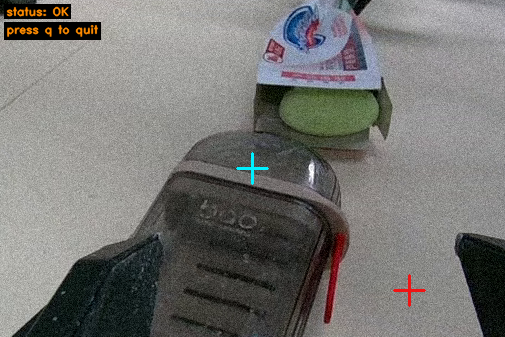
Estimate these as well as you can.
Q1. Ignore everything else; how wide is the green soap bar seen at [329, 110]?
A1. It measures about 2.2 cm.

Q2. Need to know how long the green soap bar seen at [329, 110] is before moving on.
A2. About 4.8 cm, I think.

